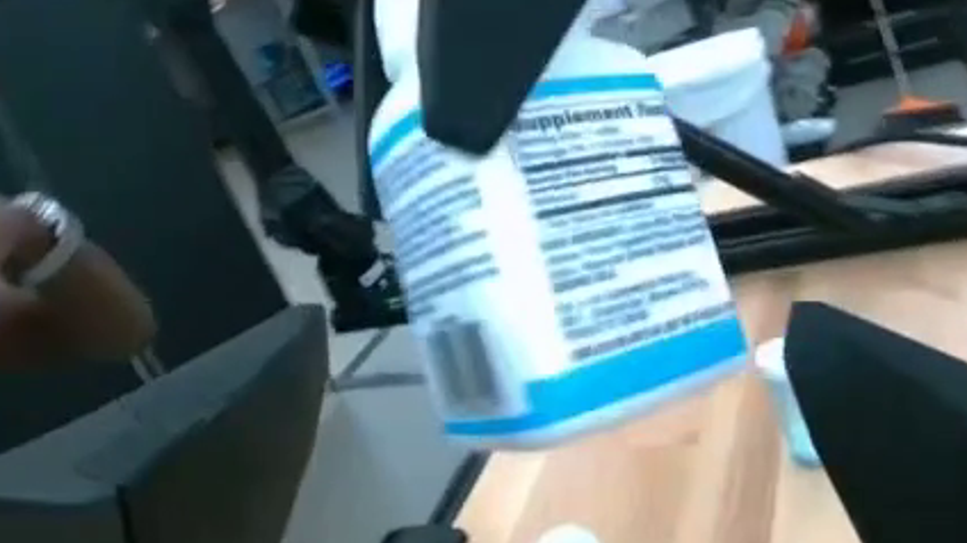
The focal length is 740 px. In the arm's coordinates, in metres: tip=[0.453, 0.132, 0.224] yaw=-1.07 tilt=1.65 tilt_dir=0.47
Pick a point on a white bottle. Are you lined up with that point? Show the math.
White bottle: pixel (575, 322)
Spot straight below the gripper: (555, 329)
Error right in the image: about 0.004 m
Error up in the image: about -0.002 m
Image right, in the arm's axes = (cos(yaw), sin(yaw)) = (cos(-1.07), sin(-1.07)) = (0.480, -0.877)
Image up, in the arm's axes = (-sin(yaw), cos(yaw)) = (0.877, 0.480)
Move = error right * image right + error up * image up = 0.004 * (0.480, -0.877) + (-0.002) * (0.877, 0.480) = (0.000, -0.004) m
Goal = tip + move = (0.453, 0.132) + (0.000, -0.004) = (0.453, 0.128) m
Length of the move = sqrt(0.000^2 + (-0.004)^2) = 0.004 m
Lined up (within 0.02 m)? 0.004 < 0.02, so yes
